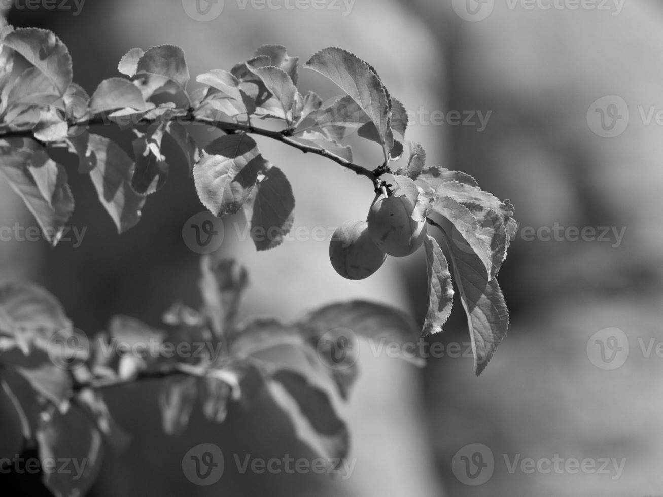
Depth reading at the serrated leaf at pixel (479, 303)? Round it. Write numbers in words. Forty-two centimetres
